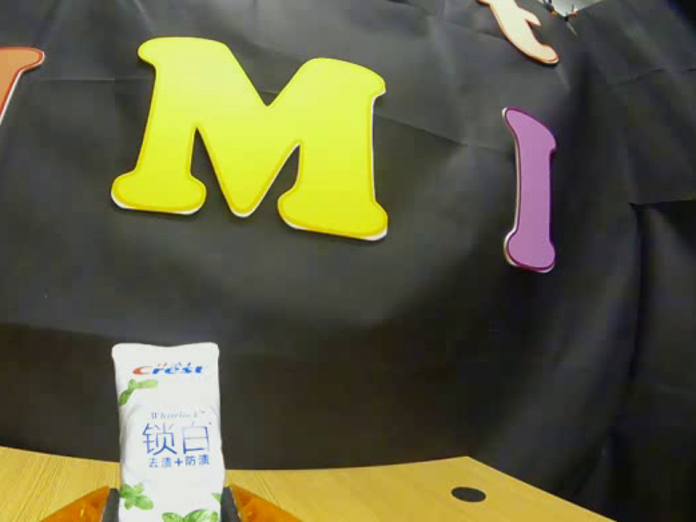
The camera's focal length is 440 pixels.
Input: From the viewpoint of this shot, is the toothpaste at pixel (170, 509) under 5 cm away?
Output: no
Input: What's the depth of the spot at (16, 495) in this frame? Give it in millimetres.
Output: about 239 mm
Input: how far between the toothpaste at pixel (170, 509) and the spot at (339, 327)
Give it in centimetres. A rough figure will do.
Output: about 44 cm
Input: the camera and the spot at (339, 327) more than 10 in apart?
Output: yes
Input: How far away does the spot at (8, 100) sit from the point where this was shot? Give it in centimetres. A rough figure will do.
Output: about 40 cm
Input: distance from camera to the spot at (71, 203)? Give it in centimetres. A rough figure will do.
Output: about 42 cm
